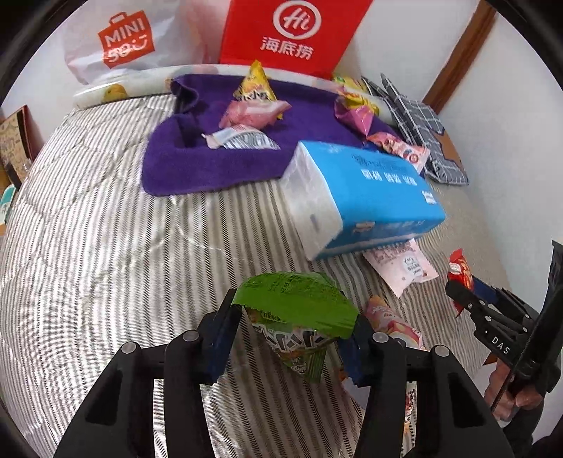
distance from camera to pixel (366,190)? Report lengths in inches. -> 5.9 inches.
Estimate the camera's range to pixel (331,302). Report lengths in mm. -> 83 millimeters.
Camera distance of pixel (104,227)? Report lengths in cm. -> 13.2 centimeters.
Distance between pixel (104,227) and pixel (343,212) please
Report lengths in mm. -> 186 millimeters.
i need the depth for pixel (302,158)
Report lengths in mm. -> 164 millimeters.
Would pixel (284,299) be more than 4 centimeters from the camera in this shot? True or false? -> True.
